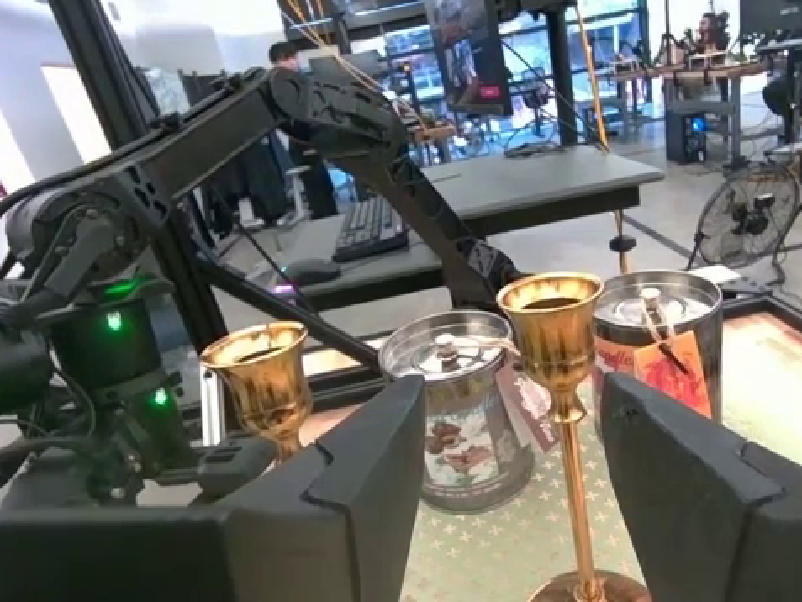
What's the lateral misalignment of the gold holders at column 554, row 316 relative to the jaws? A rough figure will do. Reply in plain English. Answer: Should be 16 millimeters right.
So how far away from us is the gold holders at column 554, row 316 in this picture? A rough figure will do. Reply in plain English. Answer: The depth is 164 millimeters.
